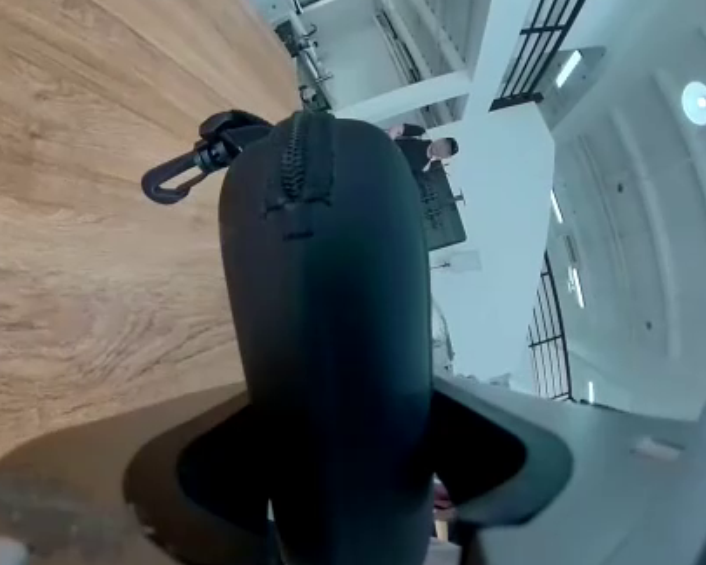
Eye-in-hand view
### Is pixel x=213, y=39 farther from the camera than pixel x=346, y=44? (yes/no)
no

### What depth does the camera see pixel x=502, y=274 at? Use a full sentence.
Pixel x=502, y=274 lies at roughly 2.86 m from the camera.

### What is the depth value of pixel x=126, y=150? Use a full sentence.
Pixel x=126, y=150 sits 0.15 m from the camera.

